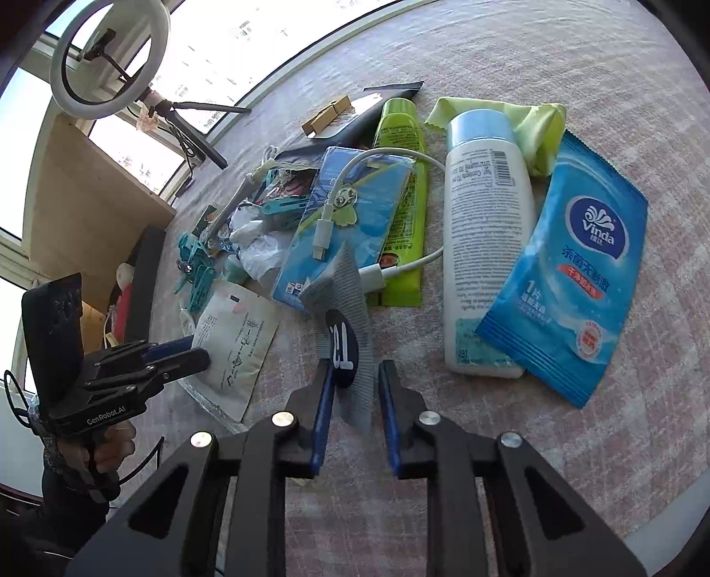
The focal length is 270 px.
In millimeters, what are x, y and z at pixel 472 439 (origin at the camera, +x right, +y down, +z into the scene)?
(36, 44, 70)

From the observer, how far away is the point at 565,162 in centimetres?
9.4

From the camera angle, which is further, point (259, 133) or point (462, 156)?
point (259, 133)

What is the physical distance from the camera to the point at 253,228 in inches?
7.38

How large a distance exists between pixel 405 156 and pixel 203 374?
227 millimetres

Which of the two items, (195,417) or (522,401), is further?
(195,417)

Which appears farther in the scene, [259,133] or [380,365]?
[259,133]

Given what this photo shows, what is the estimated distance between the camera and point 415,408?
3.40 inches

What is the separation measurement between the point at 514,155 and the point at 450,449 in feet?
0.43

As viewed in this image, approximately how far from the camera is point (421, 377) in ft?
0.42

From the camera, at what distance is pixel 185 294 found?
300 mm

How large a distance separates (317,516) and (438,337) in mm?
132

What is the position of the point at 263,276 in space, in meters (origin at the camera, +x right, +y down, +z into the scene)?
(-0.061, -0.013, 0.174)

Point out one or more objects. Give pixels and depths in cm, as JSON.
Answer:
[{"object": "grey sachet", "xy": [343, 329], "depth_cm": 11.6}]

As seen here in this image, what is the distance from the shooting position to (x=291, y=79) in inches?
15.35

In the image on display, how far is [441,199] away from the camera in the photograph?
151mm

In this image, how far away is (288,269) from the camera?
168 millimetres

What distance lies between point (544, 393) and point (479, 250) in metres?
0.07
